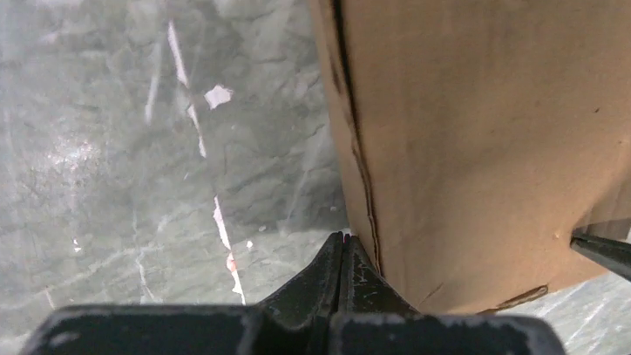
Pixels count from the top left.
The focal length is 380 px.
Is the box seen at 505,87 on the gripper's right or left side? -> For alignment with the box, the direction of travel is right.
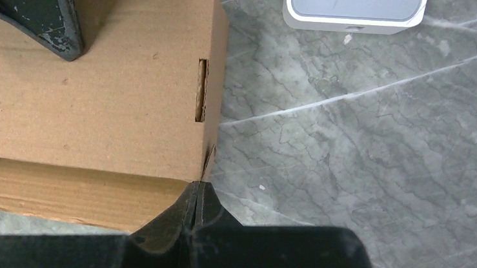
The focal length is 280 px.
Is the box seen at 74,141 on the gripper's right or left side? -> For alignment with the box seen at 74,141, the direction of travel is left.
